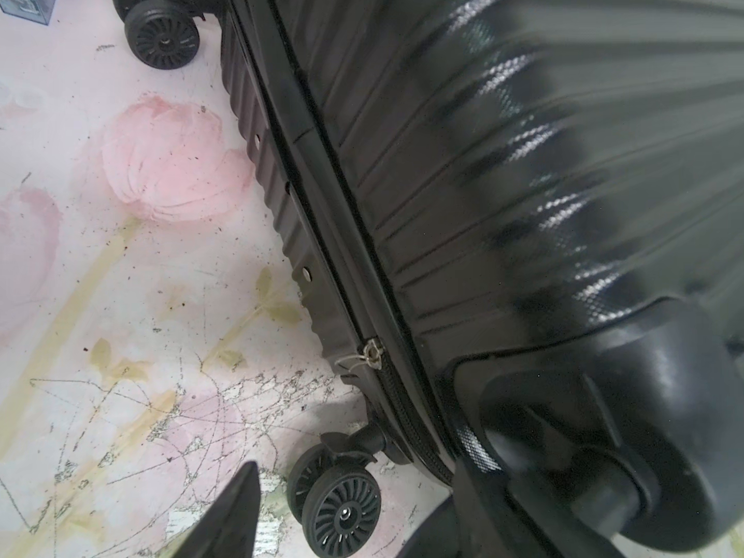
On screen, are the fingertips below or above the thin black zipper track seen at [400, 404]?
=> The fingertips appear below the thin black zipper track seen at [400, 404] in the camera image.
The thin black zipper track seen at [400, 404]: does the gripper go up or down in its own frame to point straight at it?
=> To aim directly at the thin black zipper track seen at [400, 404], the end effector must shift, in its own frame, down.
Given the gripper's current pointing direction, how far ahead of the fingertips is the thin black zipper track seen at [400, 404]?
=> The thin black zipper track seen at [400, 404]: 2.2 inches.
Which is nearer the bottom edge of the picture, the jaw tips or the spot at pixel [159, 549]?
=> The spot at pixel [159, 549] is closer to the bottom edge than the jaw tips.
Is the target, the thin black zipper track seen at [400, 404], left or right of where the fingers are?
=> Right, judging by the image.
